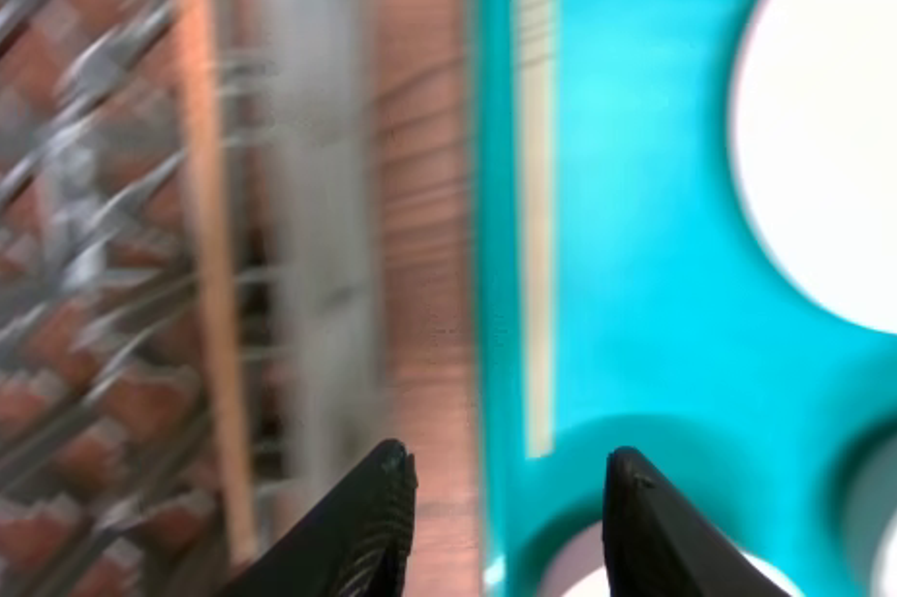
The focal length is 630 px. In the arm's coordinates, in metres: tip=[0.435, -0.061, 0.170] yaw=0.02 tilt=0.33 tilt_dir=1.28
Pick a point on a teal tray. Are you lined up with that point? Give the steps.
Teal tray: at (717, 375)
Where the gripper would land: (465, 271)
Error right in the image: about 0.114 m
Error up in the image: about -0.048 m
Image right, in the arm's axes = (cos(yaw), sin(yaw)) = (cos(0.02), sin(0.02)) = (1.000, 0.020)
Image up, in the arm's axes = (-sin(yaw), cos(yaw)) = (-0.020, 1.000)
Move = error right * image right + error up * image up = 0.114 * (1.000, 0.020) + (-0.048) * (-0.020, 1.000) = (0.115, -0.046) m
New position = tip + move = (0.435, -0.061) + (0.115, -0.046) = (0.550, -0.107) m
Length of the move = sqrt(0.115^2 + (-0.046)^2) = 0.124 m
Lined up (within 0.02 m)? 0.124 >= 0.02, so no
